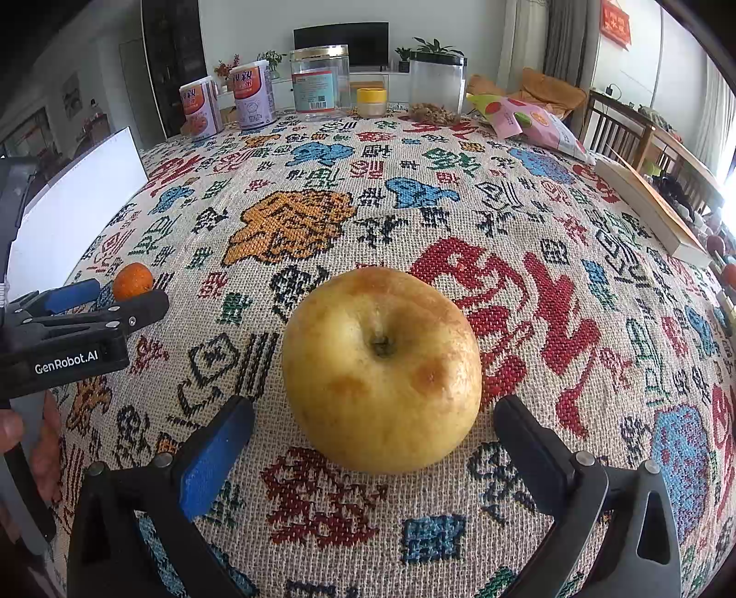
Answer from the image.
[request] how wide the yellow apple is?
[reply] About 6.2 cm.
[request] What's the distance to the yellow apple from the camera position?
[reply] About 8.3 cm from the camera.
